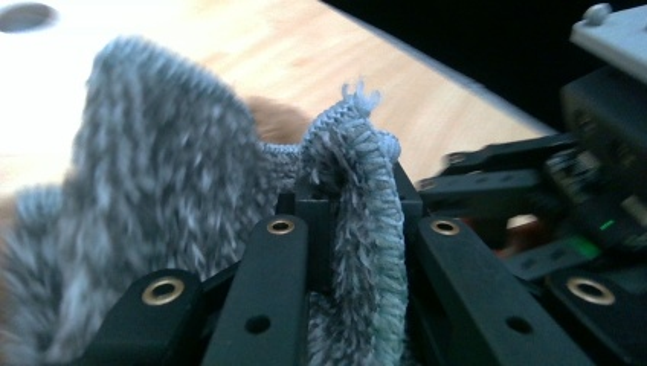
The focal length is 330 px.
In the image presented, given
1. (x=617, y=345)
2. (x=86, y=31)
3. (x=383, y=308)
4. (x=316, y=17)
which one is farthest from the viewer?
(x=316, y=17)

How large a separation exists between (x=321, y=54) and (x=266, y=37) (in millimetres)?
57

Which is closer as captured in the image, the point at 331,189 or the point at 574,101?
the point at 331,189

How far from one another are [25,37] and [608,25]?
0.37 metres

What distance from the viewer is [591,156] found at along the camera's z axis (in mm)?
120

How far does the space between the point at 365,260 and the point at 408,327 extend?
18 mm

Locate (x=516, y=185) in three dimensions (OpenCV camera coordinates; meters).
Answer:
(0.083, 0.001, 0.140)

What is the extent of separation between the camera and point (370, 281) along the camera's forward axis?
0.08m

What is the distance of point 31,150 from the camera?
0.684ft

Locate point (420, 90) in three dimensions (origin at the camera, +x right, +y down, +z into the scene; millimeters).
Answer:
(98, -91, 327)

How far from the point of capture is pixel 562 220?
0.13m

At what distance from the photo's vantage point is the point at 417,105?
12.31 inches

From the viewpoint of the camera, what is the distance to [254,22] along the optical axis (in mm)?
337

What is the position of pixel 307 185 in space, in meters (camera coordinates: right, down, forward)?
(-0.004, 0.001, 0.093)

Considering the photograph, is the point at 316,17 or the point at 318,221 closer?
the point at 318,221

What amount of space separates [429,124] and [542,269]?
20.4 centimetres

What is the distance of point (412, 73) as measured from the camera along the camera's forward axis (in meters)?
0.34

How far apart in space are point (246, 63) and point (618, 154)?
0.892 feet

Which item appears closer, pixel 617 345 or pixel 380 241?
pixel 617 345

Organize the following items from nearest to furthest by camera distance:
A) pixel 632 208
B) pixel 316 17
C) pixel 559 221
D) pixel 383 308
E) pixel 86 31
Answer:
pixel 383 308 < pixel 632 208 < pixel 559 221 < pixel 86 31 < pixel 316 17

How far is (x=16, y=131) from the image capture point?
0.21 metres

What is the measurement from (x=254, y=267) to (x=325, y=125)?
0.147 feet

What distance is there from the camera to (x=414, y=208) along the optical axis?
0.09 metres
